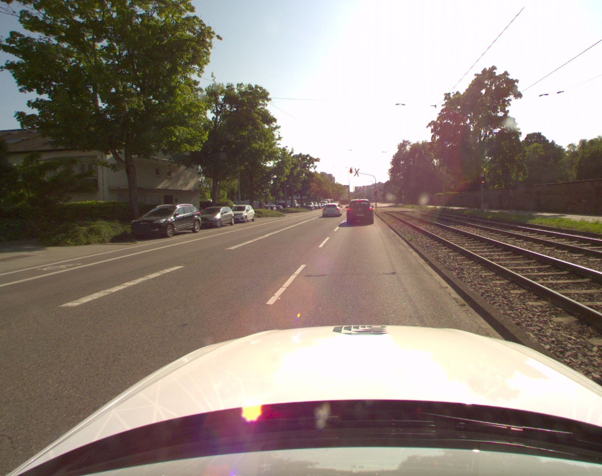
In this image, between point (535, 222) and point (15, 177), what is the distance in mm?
24935

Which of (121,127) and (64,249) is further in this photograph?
(121,127)

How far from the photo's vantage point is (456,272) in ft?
20.5

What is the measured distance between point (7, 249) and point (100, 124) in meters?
7.17

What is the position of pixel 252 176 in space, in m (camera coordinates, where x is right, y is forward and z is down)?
(-5.47, 39.96, -7.36)

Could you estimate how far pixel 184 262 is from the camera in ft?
29.4

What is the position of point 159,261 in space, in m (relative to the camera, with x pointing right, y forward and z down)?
(-3.70, 9.72, 0.56)

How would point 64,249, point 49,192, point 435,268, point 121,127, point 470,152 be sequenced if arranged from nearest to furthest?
point 435,268, point 64,249, point 121,127, point 49,192, point 470,152

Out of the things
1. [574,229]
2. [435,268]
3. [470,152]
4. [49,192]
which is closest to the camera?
[435,268]

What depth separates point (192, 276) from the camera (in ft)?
24.0

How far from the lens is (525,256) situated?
7.76 meters

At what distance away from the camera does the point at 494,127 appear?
30416 mm

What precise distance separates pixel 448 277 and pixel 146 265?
23.8 ft

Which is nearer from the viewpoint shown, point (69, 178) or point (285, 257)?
point (285, 257)

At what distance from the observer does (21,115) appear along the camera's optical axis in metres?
16.9

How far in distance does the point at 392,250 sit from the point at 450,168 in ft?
114

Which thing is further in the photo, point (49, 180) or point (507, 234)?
point (49, 180)

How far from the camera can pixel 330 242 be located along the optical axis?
11738 millimetres

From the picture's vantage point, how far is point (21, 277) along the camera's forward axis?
9197mm

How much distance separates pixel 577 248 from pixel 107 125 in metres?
21.5

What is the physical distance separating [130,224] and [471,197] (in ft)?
121

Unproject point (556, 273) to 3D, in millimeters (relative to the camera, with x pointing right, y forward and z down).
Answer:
(5182, 5978, 736)

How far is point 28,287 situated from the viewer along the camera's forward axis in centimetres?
761
